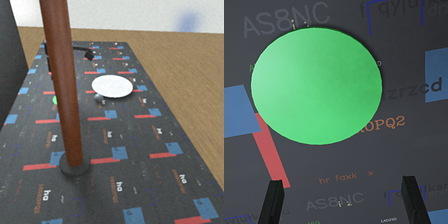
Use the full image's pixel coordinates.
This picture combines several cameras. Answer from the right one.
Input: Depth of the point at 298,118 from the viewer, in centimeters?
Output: Roughly 22.9 cm.
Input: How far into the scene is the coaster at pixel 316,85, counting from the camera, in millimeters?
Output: Roughly 213 mm.
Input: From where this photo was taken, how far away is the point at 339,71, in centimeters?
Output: Roughly 20.8 cm.
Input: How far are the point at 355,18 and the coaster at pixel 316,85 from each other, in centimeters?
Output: Roughly 5.7 cm.
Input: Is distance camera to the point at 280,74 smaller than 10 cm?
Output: Nope.
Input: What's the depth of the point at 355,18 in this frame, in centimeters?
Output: Roughly 19.2 cm.
